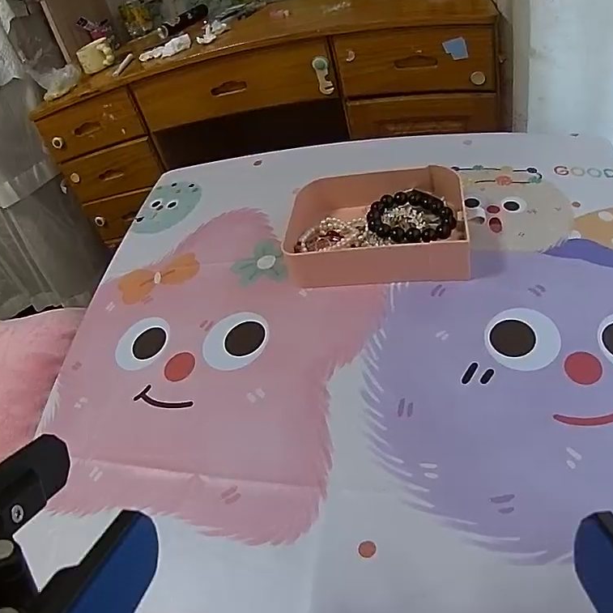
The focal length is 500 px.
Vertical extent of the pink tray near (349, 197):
3.5 cm.
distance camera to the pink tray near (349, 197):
53.2 cm.
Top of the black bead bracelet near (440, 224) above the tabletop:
3.6 cm.
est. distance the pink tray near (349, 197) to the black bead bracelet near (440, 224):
12.6 cm.
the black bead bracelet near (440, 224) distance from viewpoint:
46.3 cm.
